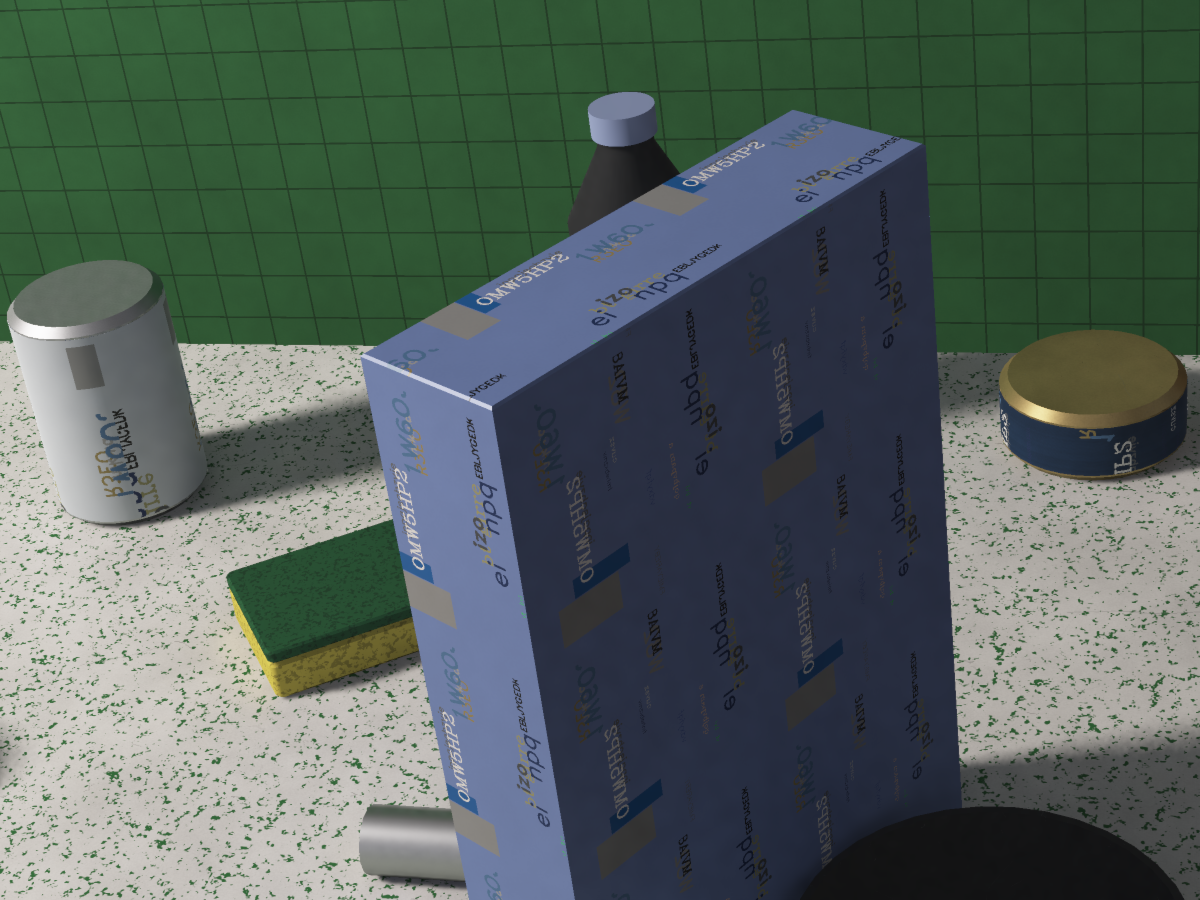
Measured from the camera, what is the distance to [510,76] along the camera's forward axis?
4.952 ft

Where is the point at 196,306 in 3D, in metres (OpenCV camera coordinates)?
(-0.281, -0.100, 1.663)

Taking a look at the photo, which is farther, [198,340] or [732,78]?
[198,340]

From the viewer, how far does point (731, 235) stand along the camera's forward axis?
70.9 centimetres

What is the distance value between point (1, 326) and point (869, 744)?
1045 millimetres

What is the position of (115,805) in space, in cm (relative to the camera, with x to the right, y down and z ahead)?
(-19.7, 14.4, 97.0)

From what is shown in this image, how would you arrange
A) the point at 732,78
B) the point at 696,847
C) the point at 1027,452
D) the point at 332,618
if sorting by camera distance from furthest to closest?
the point at 732,78, the point at 1027,452, the point at 332,618, the point at 696,847

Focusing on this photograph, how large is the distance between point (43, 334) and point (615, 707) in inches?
18.86

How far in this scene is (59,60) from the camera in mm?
1581

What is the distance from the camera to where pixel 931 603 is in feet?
2.722

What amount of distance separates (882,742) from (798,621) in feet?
0.272

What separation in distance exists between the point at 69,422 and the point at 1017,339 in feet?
2.161

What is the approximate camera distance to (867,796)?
0.837m

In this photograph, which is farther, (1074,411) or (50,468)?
(50,468)

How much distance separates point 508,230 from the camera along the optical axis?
61.83 inches

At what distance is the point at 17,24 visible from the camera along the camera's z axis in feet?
5.162

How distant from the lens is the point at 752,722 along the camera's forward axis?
2.534 feet
